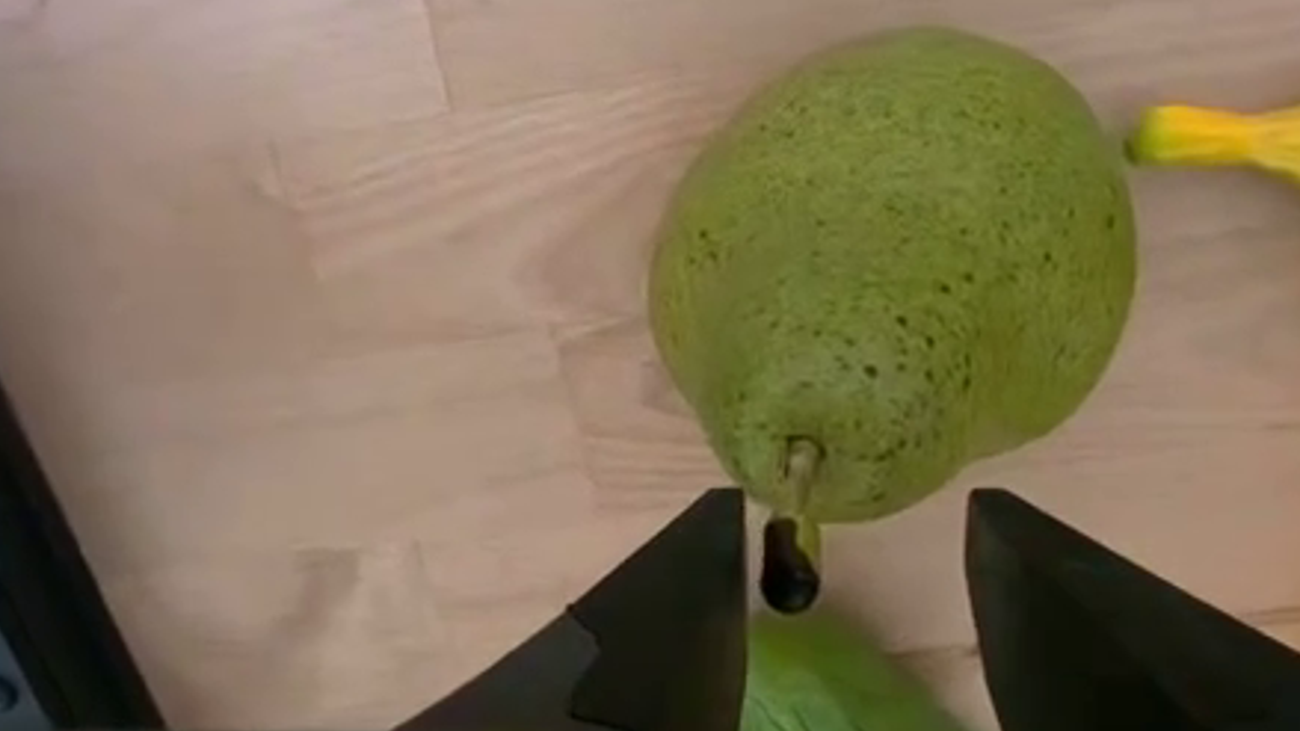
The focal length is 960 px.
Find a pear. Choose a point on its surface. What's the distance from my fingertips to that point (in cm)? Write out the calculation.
Where the fingertips would meet: at (857, 531), depth: about 11.0 cm
Pear: at (895, 264), depth: about 12.2 cm
Ahead = object depth - fingertip depth = 12.2 - 11.0 = 1.2 cm
Right of the fingertips: about 0.6 cm
Down from the fingertips: about -3.2 cm
Straight-line distance = sqrt(ahead^2 + right^2 + down^2) = sqrt(1.2^2 + 0.6^2 + (-3.2)^2) = 3.5 cm
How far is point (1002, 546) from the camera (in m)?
0.090
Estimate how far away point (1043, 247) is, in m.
0.132
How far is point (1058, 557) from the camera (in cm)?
8.4
